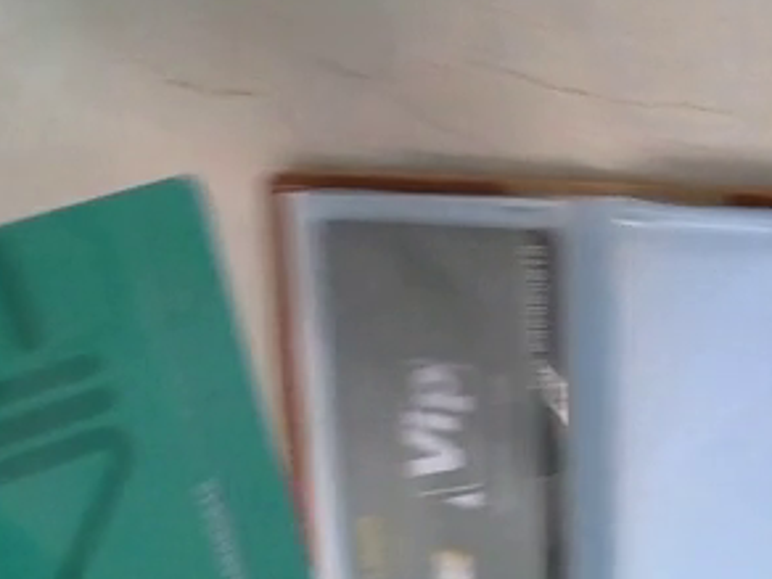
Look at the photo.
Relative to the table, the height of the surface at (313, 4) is 0 cm.
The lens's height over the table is 17 cm.
